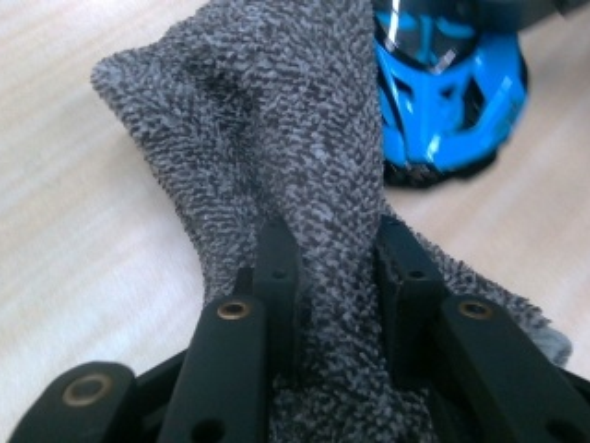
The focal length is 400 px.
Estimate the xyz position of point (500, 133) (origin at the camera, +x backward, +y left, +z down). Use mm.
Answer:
(-129, -66, -28)

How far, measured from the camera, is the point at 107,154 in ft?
0.44

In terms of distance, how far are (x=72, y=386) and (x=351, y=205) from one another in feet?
0.19

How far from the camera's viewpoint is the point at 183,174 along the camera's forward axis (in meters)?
0.10

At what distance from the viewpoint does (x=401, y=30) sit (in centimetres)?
12.9

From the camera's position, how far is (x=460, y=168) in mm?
132

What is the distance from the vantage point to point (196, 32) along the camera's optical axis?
93 millimetres

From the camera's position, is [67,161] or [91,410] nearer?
[91,410]

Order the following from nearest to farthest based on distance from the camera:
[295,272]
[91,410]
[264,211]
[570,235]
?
1. [91,410]
2. [295,272]
3. [264,211]
4. [570,235]

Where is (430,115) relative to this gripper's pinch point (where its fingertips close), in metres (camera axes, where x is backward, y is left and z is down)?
(-0.013, -0.034, -0.041)

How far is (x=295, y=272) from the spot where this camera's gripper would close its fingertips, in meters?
0.04

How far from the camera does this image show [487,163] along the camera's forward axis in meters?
0.14

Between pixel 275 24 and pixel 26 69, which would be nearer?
pixel 275 24

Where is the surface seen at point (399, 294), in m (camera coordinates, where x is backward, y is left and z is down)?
(-0.072, -0.019, 0.013)

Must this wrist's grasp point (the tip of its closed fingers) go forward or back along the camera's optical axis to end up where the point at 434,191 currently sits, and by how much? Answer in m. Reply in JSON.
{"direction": "forward", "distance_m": 0.030}

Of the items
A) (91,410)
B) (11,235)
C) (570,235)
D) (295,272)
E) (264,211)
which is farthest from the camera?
(570,235)

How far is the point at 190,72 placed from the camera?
0.309ft

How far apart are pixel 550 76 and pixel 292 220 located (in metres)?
0.14

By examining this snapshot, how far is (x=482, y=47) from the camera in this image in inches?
5.13

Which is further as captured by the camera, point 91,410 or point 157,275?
point 157,275

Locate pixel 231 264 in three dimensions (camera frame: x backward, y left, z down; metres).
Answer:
(-0.094, 0.015, 0.010)

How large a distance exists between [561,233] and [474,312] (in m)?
0.10

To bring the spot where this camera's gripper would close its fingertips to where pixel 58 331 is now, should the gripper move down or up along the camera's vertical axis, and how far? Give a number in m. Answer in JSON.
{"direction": "down", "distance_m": 0.025}

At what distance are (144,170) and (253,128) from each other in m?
0.06

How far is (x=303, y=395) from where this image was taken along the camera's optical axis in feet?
0.25

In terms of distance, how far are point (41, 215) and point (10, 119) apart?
0.122 feet
